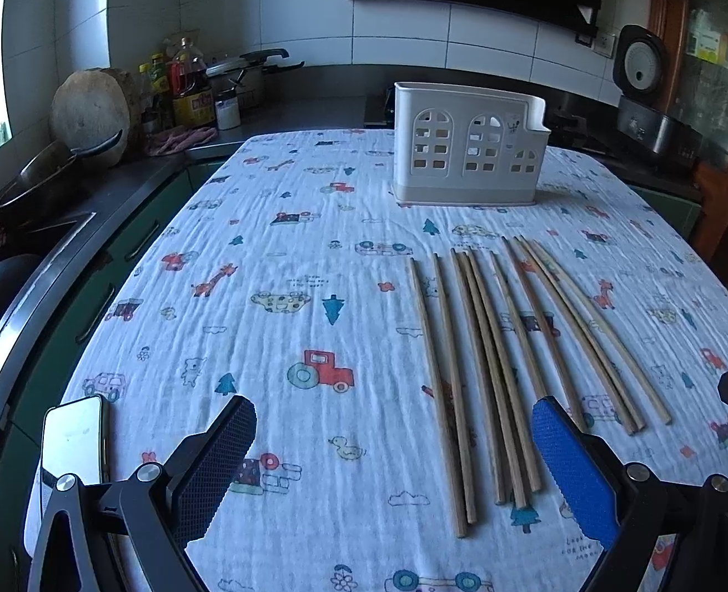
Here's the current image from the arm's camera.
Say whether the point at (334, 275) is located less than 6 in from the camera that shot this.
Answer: Nope.
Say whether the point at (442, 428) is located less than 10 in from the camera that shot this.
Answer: Yep.
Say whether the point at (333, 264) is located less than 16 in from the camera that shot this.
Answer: Yep.
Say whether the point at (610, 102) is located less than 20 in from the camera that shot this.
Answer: Nope.
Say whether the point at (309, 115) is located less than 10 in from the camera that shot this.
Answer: Nope.
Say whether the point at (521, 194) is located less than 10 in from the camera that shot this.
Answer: Nope.
